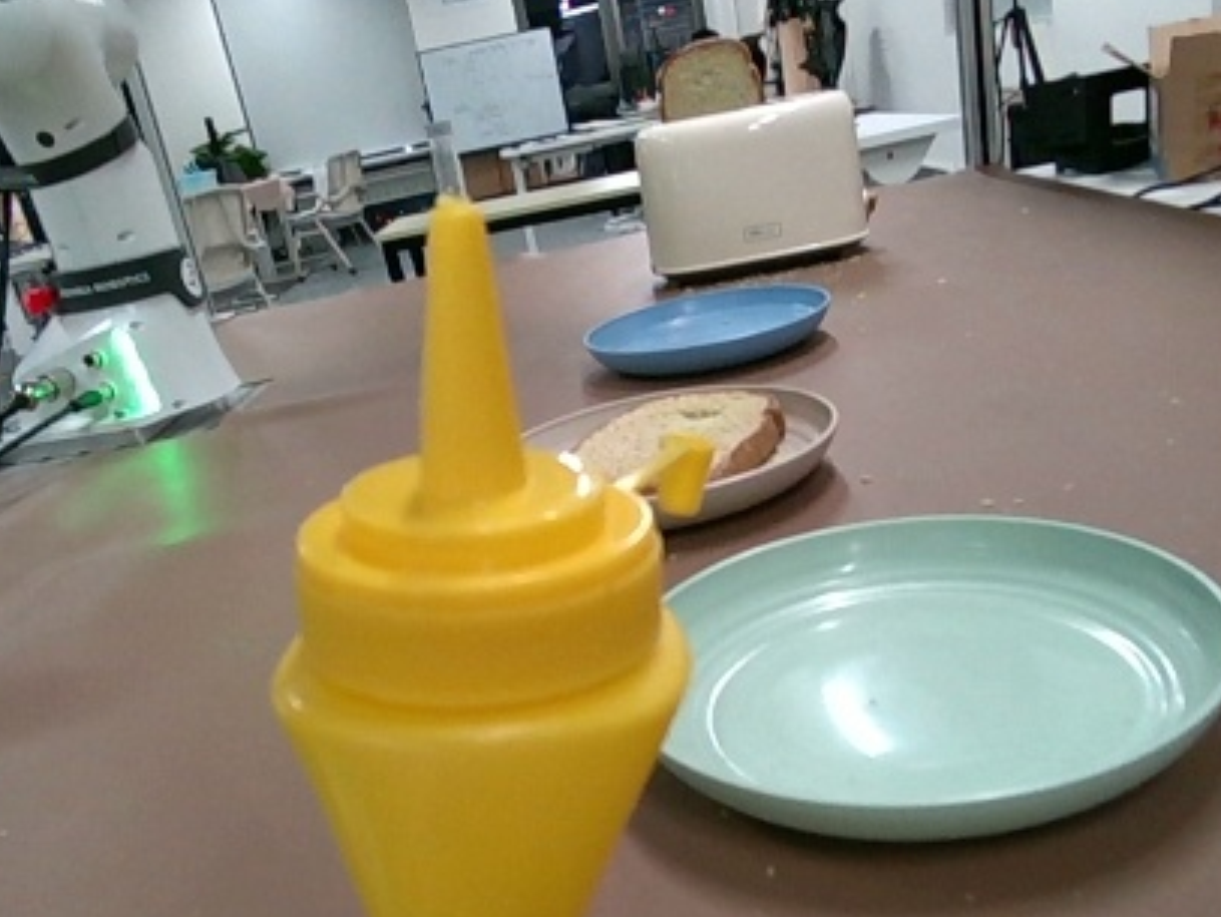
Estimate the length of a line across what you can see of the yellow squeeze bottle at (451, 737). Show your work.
Actual size ≈ 3.5 cm
Endpoints: (276, 684), (636, 793)
Size in pixels = √((636 - 276)² + (793 - 684)²) = 376 px
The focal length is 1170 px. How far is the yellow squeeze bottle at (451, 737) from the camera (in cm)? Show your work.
Distance = focal length × actual size / size in pixels = 1170 × 3.5 / 376 = 10.9 cm
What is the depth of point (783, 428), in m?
0.665
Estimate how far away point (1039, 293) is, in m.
0.917
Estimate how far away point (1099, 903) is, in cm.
29.3
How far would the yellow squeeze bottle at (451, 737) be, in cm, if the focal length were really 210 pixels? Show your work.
Distance = focal length × actual size / size in pixels = 210 × 3.5 / 376 = 2.0 cm
